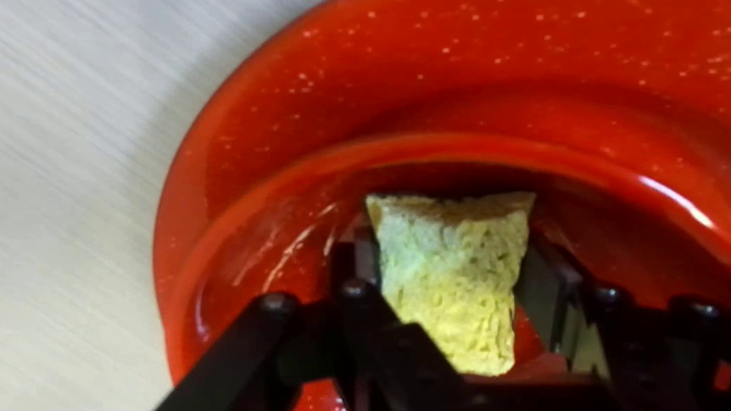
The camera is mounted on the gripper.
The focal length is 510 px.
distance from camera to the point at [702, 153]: 14.4 centimeters
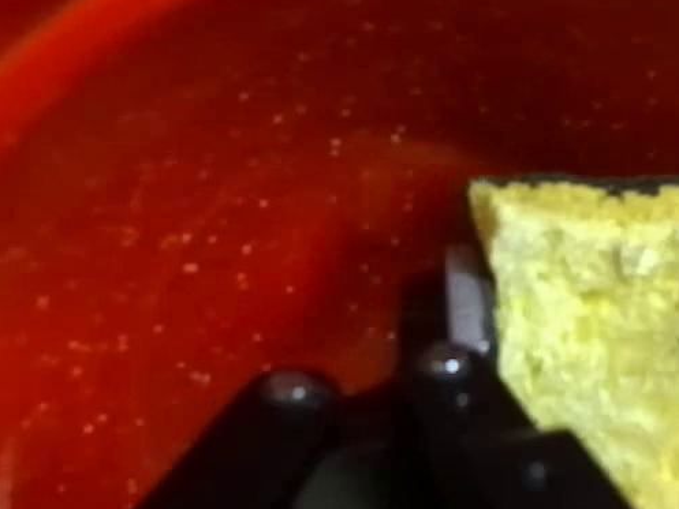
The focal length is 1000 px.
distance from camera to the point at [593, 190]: 14.8 centimeters
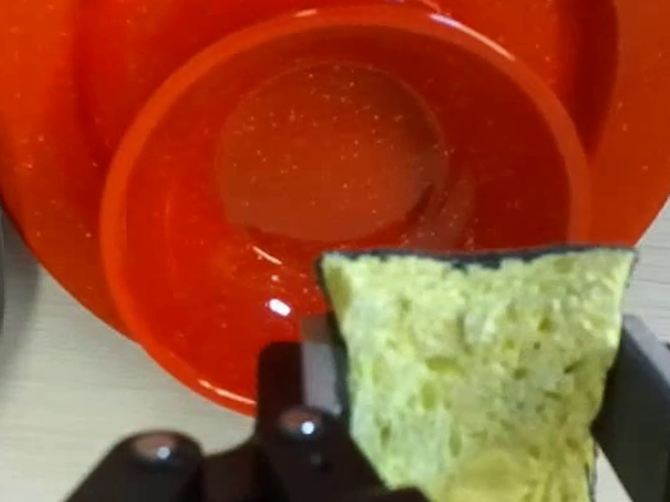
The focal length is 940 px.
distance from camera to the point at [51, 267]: 35.9 centimeters
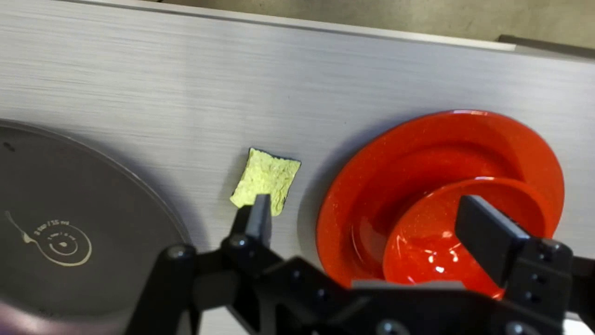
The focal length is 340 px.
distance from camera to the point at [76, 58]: 29.6 centimeters
